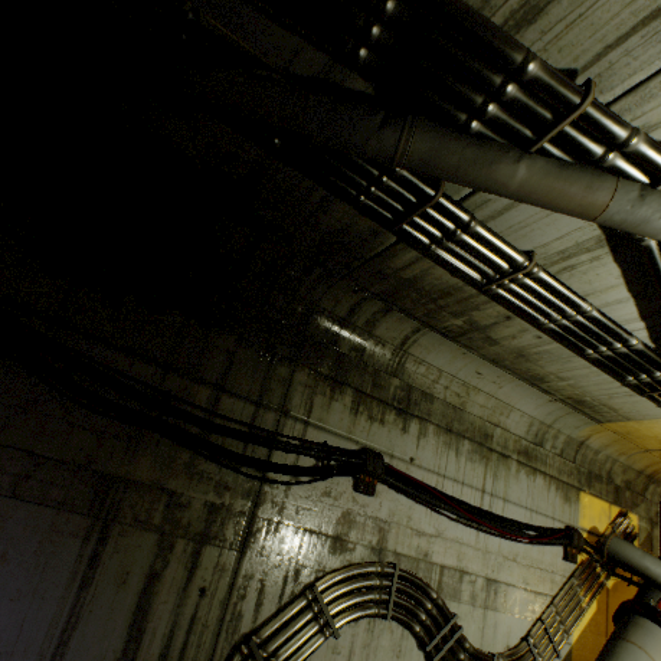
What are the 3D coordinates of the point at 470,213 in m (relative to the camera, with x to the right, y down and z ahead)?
(0.83, -0.68, 2.84)

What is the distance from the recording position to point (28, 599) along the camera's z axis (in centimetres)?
257

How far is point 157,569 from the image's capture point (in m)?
2.97

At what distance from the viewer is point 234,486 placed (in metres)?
3.40

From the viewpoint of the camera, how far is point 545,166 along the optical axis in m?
2.27

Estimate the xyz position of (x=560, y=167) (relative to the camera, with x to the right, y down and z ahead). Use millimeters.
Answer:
(1077, -748, 2273)

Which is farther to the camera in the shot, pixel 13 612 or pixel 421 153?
pixel 13 612

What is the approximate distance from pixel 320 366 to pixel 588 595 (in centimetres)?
425

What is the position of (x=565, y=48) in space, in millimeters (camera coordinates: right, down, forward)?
(946, -1126, 2008)

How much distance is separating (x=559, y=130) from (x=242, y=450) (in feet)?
9.27

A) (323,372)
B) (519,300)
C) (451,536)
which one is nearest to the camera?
(519,300)

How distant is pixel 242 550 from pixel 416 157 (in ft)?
9.42

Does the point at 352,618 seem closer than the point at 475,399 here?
Yes

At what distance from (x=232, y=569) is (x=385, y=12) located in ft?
11.1

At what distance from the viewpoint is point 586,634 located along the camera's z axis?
16.5 feet

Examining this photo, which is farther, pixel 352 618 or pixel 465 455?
pixel 465 455

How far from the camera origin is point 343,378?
418cm

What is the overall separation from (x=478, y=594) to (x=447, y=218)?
3677 mm

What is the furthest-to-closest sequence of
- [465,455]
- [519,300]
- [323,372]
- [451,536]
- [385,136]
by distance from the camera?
[465,455]
[451,536]
[323,372]
[519,300]
[385,136]

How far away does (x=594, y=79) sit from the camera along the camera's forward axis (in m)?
2.09

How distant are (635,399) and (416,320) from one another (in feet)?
7.96

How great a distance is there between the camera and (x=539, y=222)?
286cm

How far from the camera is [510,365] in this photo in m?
4.61
